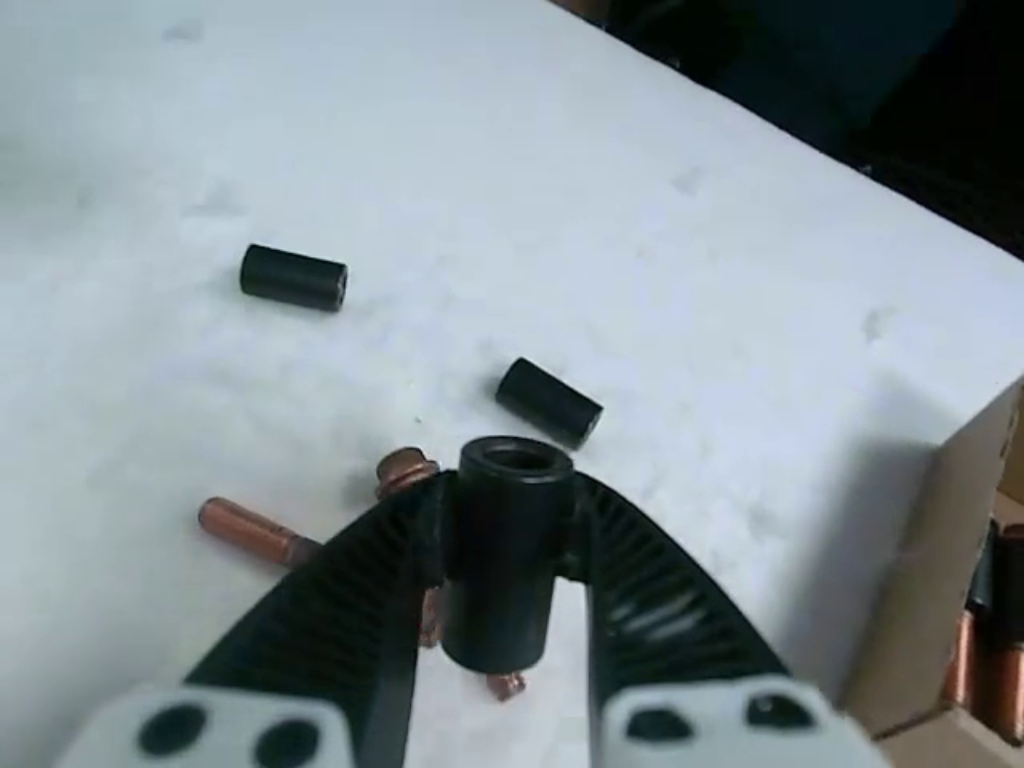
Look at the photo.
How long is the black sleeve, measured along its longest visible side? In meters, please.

About 0.041 m.

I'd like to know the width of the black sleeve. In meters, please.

About 0.021 m.

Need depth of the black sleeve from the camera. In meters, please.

About 0.119 m.

